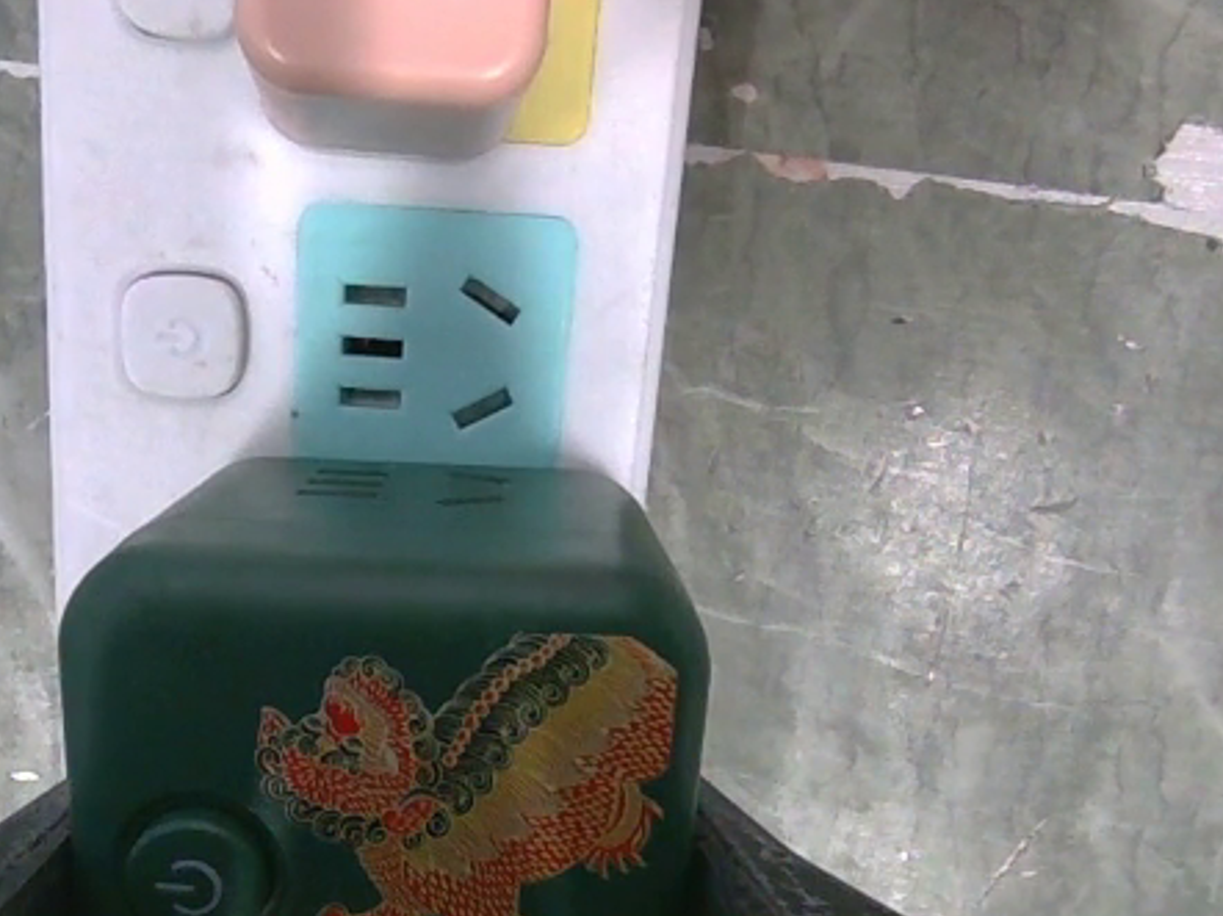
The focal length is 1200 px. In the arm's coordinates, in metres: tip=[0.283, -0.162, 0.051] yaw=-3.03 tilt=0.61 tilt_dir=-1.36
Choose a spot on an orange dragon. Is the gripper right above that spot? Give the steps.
Orange dragon: at (482, 792)
Spot straight below the gripper: (401, 772)
Offset right in the picture ≈ 0.012 m
Offset up in the picture ≈ 0.017 m
Picture right, in the arm's axes = (cos(yaw), sin(yaw)) = (cos(-3.03), sin(-3.03)) = (-0.994, -0.111)
Picture up, in the arm's axes = (-sin(yaw), cos(yaw)) = (0.111, -0.994)
Move = offset right * picture right + offset up * picture up = 0.012 * (-0.994, -0.111) + 0.017 * (0.111, -0.994) = (-0.010, -0.018) m
New position = tip + move = (0.283, -0.162) + (-0.010, -0.018) = (0.273, -0.180) m
Distance to move = sqrt((-0.010)^2 + (-0.018)^2) = 0.021 m
Lined up (within 0.02 m)? 0.021 >= 0.02, so no
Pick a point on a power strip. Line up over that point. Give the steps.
Power strip: at (189, 195)
Spot straight below the gripper: (401, 772)
Offset right in the picture ≈ -0.028 m
Offset up in the picture ≈ 0.068 m
Picture right, in the arm's axes = (cos(yaw), sin(yaw)) = (cos(-3.03), sin(-3.03)) = (-0.994, -0.111)
Picture up, in the arm's axes = (-sin(yaw), cos(yaw)) = (0.111, -0.994)
Move = offset right * picture right + offset up * picture up = -0.028 * (-0.994, -0.111) + 0.068 * (0.111, -0.994) = (0.035, -0.064) m
New position = tip + move = (0.283, -0.162) + (0.035, -0.064) = (0.318, -0.226) m
Distance to move = sqrt(0.035^2 + (-0.064)^2) = 0.073 m
Lined up before moving (within 0.02 m)? 0.073 >= 0.02, so no
